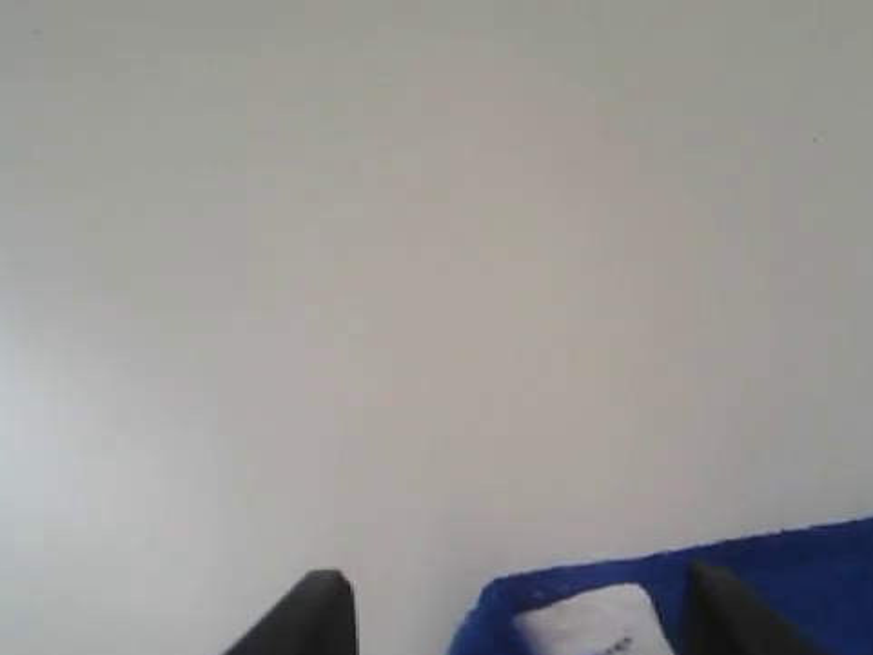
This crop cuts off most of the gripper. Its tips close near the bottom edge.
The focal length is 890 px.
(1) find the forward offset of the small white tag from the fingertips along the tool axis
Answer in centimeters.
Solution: 3.1 cm
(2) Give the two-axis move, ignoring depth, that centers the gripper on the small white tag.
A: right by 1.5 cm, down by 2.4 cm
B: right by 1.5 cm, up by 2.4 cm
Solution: A
